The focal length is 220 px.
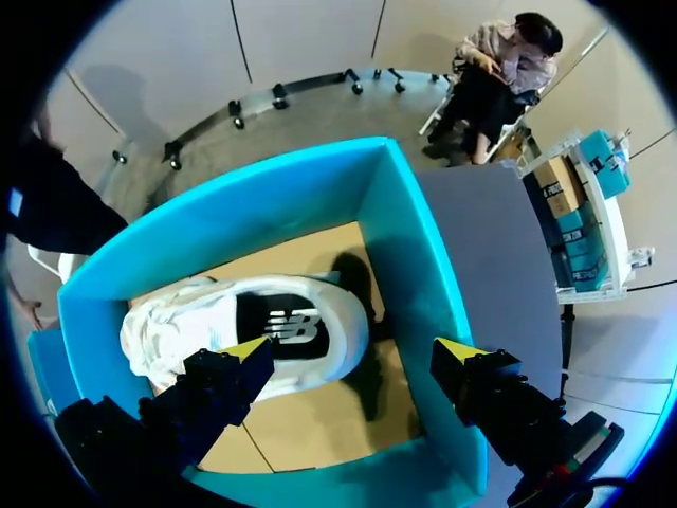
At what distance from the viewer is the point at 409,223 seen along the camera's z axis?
122 mm

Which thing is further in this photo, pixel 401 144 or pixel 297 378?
pixel 401 144

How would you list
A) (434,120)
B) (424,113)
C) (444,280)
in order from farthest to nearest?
1. (424,113)
2. (434,120)
3. (444,280)

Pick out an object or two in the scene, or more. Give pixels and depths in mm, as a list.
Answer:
- shoe (189, 318): 124 mm

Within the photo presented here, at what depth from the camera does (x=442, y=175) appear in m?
0.282

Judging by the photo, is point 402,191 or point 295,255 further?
point 295,255

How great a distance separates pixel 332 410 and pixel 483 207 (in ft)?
1.095

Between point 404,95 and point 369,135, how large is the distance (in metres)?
0.558

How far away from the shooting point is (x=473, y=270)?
263 millimetres

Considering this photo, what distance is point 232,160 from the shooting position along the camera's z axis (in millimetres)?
1060

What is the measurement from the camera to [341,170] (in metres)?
0.133

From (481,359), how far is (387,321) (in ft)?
0.524

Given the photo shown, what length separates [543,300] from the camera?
0.270 metres

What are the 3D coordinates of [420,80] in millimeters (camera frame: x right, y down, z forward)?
(554, -1481, 1339)

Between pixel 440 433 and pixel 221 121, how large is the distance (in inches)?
69.57

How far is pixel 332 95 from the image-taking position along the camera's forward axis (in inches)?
47.52

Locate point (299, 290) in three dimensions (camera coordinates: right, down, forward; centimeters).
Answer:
(-3.4, 1.9, 13.9)

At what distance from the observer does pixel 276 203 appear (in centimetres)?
14.6
